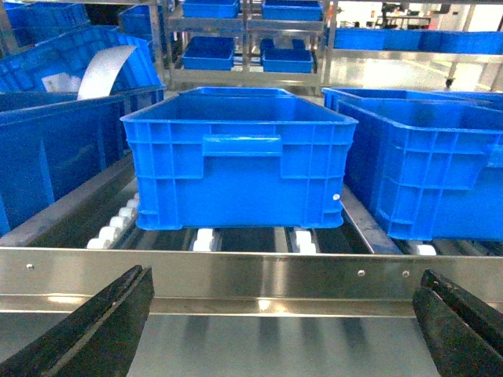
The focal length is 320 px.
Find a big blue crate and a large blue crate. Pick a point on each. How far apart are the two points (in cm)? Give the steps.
Big blue crate: at (222, 160), depth ≈ 42.8 cm
Large blue crate: at (67, 54), depth ≈ 79.7 cm
Gap in the image plane ≈ 53.7 cm
Depth gap = 79.7 - 42.8 = 36.9 cm
Total distance = sqrt(gap in the image plane^2 + depth gap^2) = sqrt(53.7^2 + 36.9^2) = 65.2 cm
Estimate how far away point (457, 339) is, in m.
0.08
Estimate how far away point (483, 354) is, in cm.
7.3
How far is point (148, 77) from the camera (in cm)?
104.8
